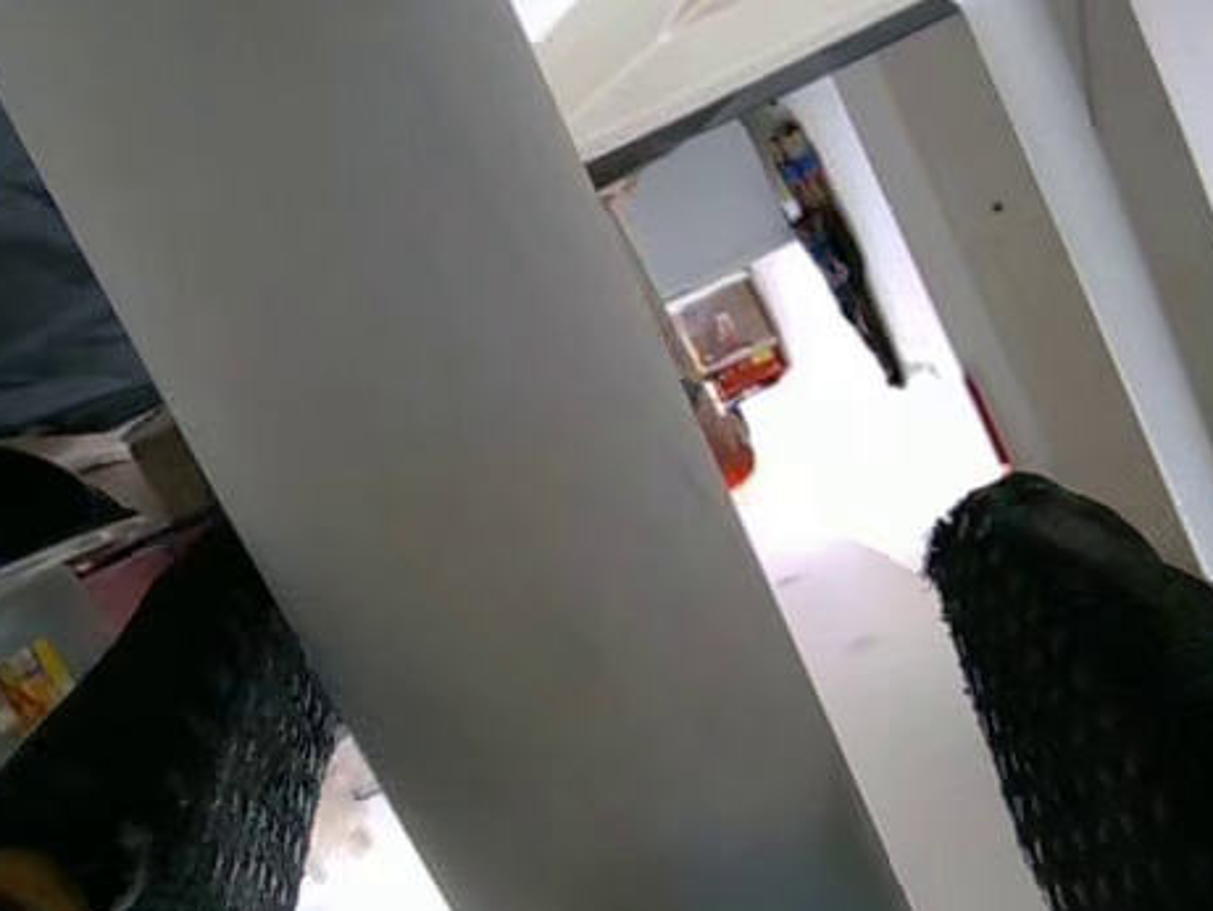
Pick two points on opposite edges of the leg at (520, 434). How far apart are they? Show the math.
Actual size ≈ 3.3 cm
Edges: (267, 574), (664, 356)
Apparent size = √((664 - 267)² + (574 - 356)²) = 453 px
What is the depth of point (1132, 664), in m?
0.070
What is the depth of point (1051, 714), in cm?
7.5
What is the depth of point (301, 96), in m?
0.067
